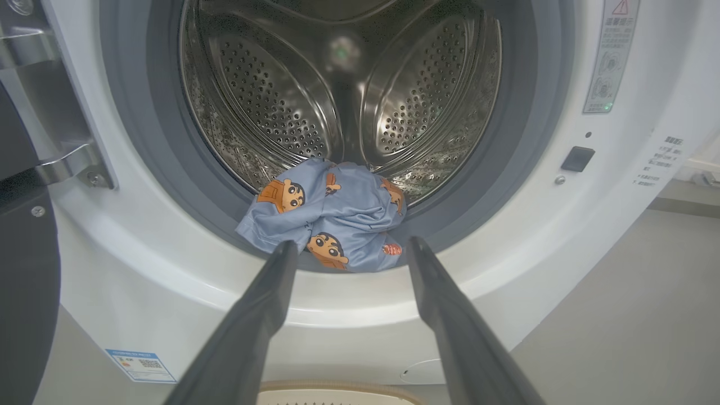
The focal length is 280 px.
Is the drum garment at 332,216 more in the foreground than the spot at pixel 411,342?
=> yes
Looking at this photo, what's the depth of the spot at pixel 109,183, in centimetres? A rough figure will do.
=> 22 centimetres or so.
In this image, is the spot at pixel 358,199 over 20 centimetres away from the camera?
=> yes
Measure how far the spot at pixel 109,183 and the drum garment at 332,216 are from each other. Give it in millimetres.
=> Close to 186 millimetres.
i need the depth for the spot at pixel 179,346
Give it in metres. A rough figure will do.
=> Depth: 0.35 metres.
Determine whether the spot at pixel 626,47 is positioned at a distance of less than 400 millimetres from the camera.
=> yes
